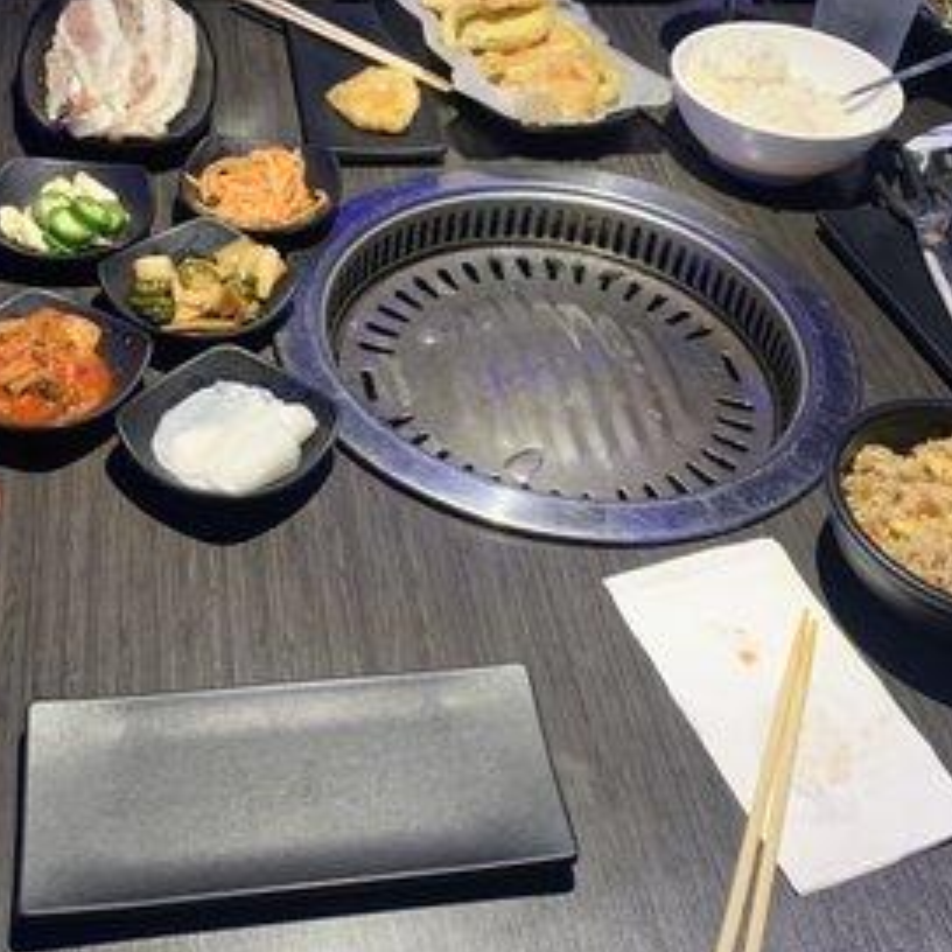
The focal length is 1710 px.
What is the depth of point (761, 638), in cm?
79.1
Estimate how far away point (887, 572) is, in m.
0.774
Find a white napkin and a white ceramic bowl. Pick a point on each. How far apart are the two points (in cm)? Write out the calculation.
White napkin: at (841, 719), depth ≈ 76.2 cm
White ceramic bowl: at (778, 141), depth ≈ 103.7 cm
Difference across the image ≈ 28.8 cm
Depth difference = 103.7 - 76.2 = 27.5 cm
Distance = √(difference across the image² + depth difference²) = √(28.8² + 27.5²) = 39.8 cm
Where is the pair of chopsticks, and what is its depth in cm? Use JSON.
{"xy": [330, 33], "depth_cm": 117.3}
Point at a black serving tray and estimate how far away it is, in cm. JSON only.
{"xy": [285, 792], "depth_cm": 70.4}
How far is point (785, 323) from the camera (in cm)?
97.8
